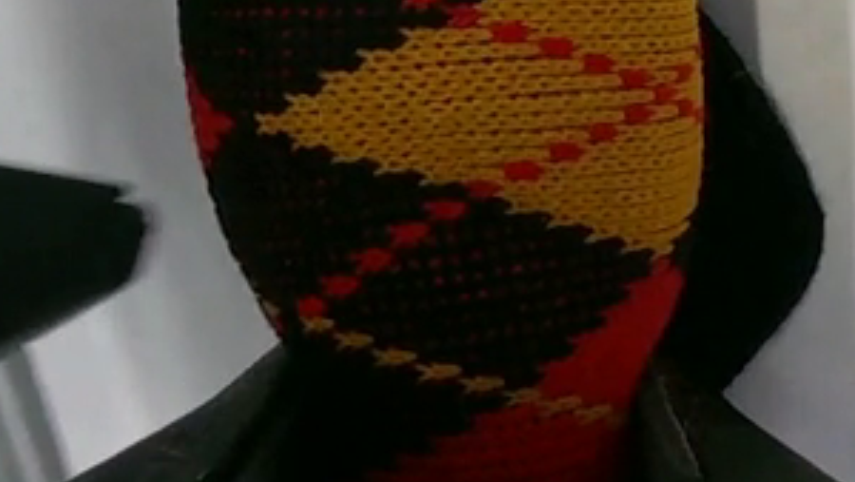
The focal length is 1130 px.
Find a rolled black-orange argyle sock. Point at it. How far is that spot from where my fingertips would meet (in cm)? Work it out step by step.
Where the fingertips would meet: pixel (487, 336), depth ≈ 14.9 cm
Rolled black-orange argyle sock: pixel (448, 232), depth ≈ 10.3 cm
Ahead = object depth - fingertip depth = 10.3 - 14.9 = -4.6 cm
Right of the fingertips ≈ -0.2 cm
Down from the fingertips ≈ -1.5 cm
Distance = √(ahead² + right² + down²) = √((-4.6)² + (-0.2)² + (-1.5)²) = 4.8 cm
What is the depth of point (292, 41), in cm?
10.0
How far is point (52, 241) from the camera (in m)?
0.153
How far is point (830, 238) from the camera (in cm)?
13.2
